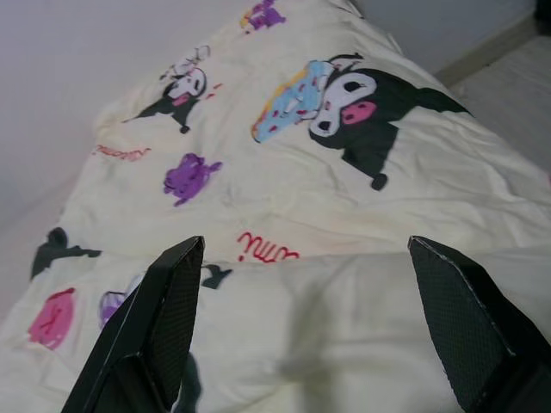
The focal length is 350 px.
Query: Straight-line distance, the spot at pixel (170, 372) to the spot at pixel (332, 230)? I need it in metres. Number only.
Result: 0.208
Query: Camera-to-spot at pixel (529, 57) range? I need it in metres. Number only.
Result: 0.891
Query: Give the range difference of the spot at pixel (285, 75) relative to the spot at pixel (427, 116). I need it in metres. Number only.
Result: 0.254
Query: How much more distant from the viewpoint is the spot at pixel (332, 230) than the spot at pixel (170, 372)? I need it in metres. Number only.
Result: 0.196
